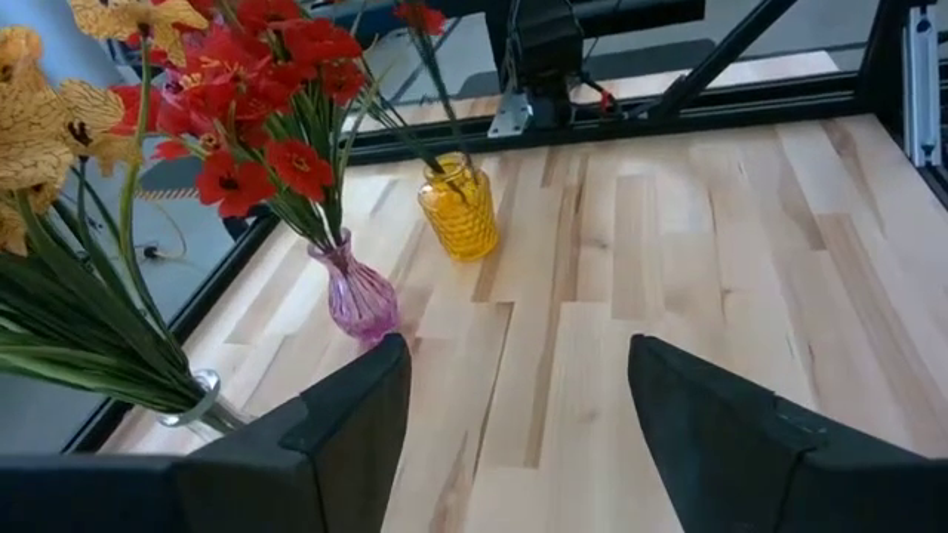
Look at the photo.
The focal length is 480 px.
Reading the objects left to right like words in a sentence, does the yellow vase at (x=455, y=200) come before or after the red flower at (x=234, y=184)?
After.
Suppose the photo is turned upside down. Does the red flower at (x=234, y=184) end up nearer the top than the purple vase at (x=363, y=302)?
No.
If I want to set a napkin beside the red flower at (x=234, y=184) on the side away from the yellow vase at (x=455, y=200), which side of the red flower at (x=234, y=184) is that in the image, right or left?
Left.
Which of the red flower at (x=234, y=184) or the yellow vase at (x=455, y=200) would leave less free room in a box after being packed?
The yellow vase.
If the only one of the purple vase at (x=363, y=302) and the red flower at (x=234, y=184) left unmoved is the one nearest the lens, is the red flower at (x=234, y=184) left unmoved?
Yes.
